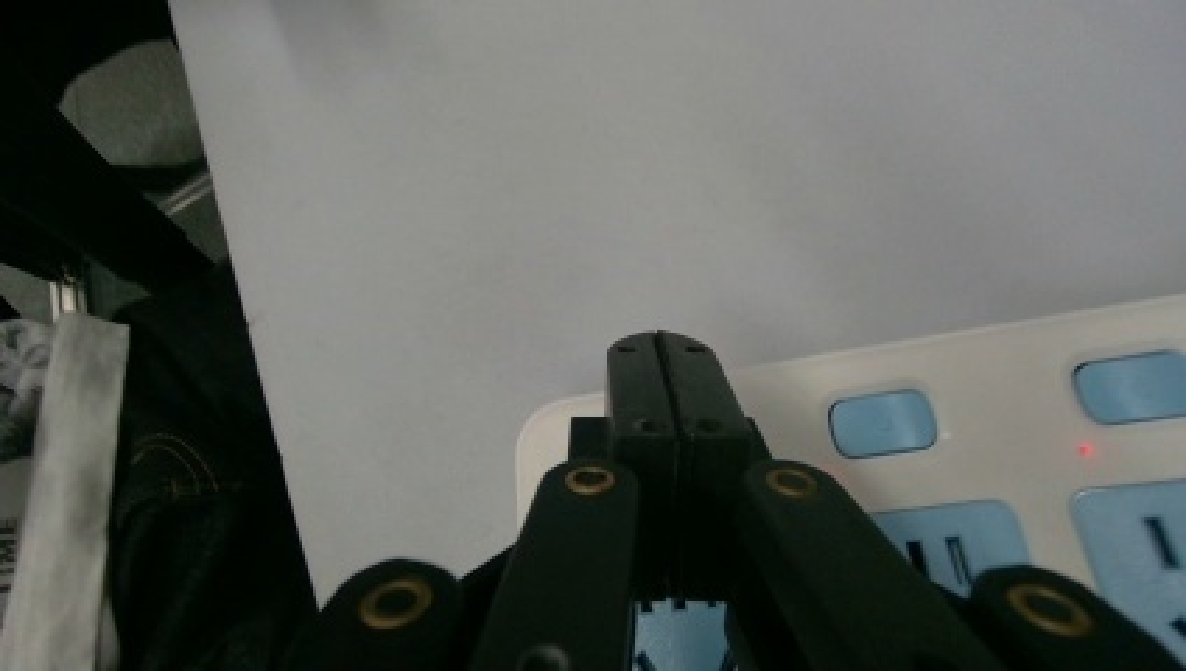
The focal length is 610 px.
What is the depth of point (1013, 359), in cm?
11.2
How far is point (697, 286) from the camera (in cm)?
16.6
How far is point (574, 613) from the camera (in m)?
0.05
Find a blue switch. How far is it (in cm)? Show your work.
Location: (1131, 387)
Edge pixels: (1128, 355), (1136, 419)
Size in the image = √((1136 − 1128)² + (419 − 355)²) = 64 px
Real size ≈ 1.1 cm
Distance = focal length × real size ÷ size in the image = 610 × 1.1 ÷ 64 = 10.5 cm
